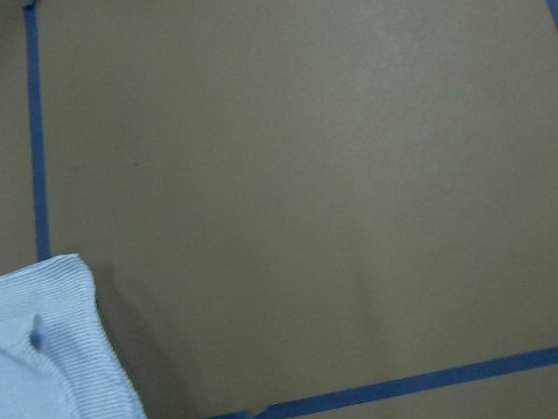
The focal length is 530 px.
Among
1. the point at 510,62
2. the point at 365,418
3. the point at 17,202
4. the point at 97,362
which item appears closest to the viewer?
the point at 365,418

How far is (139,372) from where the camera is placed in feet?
1.155

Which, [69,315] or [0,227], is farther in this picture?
[0,227]

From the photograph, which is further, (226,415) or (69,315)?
(69,315)

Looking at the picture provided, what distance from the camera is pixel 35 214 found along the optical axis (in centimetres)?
39.3

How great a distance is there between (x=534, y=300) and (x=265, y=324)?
0.173m

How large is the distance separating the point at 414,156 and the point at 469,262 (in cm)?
8.1

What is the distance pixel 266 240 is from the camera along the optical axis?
36.4cm

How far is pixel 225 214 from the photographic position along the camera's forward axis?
0.373 m

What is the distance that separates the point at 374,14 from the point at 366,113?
0.082 metres

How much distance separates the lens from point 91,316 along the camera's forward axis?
1.179 ft

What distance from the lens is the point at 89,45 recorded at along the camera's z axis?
425 mm

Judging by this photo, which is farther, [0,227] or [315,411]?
[0,227]

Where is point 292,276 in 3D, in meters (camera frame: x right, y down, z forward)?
(0.009, 0.045, 0.354)

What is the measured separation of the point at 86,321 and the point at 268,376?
128mm

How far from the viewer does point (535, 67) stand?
36.9 centimetres

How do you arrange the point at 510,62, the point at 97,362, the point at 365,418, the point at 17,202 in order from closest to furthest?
the point at 365,418 → the point at 97,362 → the point at 510,62 → the point at 17,202

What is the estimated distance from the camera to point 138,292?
36.7 centimetres

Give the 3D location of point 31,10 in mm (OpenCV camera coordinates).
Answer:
(-203, -163, 440)

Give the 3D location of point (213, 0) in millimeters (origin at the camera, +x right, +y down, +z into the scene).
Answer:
(-52, -166, 420)

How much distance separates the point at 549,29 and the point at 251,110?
0.225 m

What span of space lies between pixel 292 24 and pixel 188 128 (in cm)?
11.3

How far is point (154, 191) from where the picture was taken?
385 millimetres
